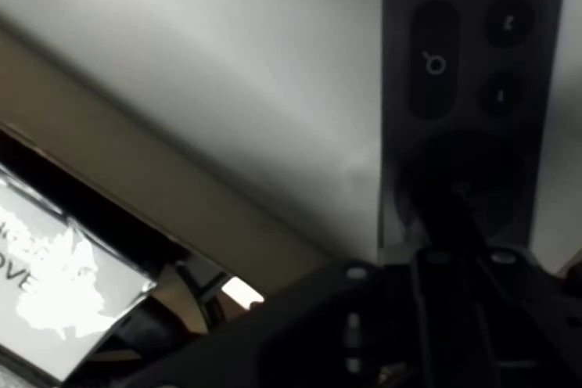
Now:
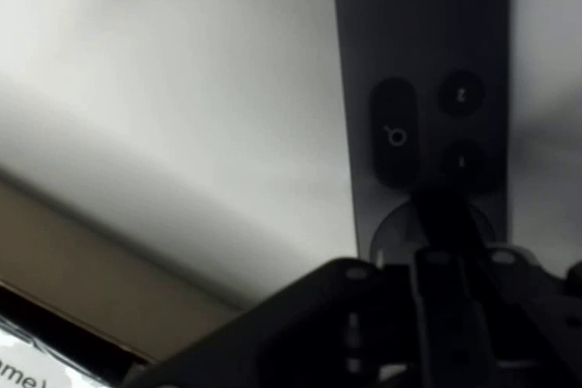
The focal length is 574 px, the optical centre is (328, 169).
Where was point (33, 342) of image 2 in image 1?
[69, 223]
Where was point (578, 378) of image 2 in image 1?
on the gripper
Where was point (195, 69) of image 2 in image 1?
out of view
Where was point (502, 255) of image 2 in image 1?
on the gripper
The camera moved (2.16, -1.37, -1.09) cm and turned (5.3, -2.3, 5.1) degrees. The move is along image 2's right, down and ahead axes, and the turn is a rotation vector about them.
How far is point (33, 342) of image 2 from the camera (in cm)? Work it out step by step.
Same point in image 1: (69, 223)
Lens distortion: small
Without the rotation = (69, 223) rotated by (-5.3, 2.3, -5.1) degrees = (101, 298)
Shift in x = 101 − 33 = 68 px
Pixels from centre = 101 − 328 = -227 px
Depth = (focal length × move right − pixels from centre × move ahead) / shift = (574 × 2.16 − (-227) × (-1.09)) / 68 = (1239.84 − 247.43) / 68 = 992.41 / 68 = 14.6 cm
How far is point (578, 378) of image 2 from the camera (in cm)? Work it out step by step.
Same point in image 1: it moves with the camera, so can't triangulate
Depth ≈ 8.4 cm
